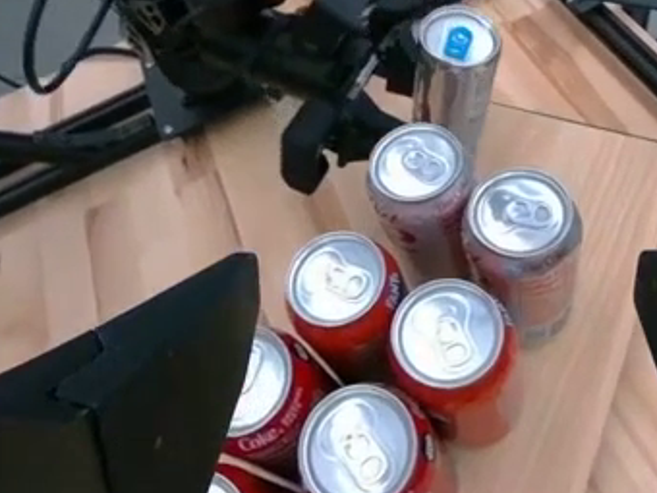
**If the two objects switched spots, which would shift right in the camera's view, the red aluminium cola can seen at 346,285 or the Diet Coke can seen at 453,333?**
the red aluminium cola can

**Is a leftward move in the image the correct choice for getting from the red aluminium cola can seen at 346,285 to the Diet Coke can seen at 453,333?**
no

